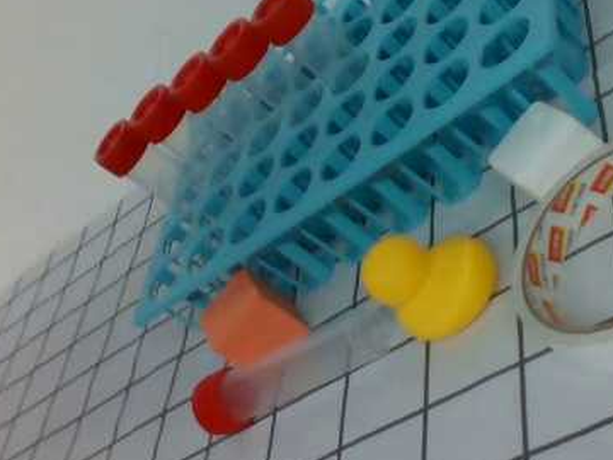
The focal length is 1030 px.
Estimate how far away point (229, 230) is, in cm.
47.8
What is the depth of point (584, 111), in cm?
39.6
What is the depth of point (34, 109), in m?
0.722
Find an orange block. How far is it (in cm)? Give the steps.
Location: (251, 321)
Opposite edges: (225, 355), (279, 294)
Span in pixels = sqrt((279 - 225)^2 + (355 - 294)^2) = 81 px
Physical span: about 3.6 cm
Distance from the camera = focal length * physical span / span in pixels = 1030 * 3.6 / 81 = 45.8 cm
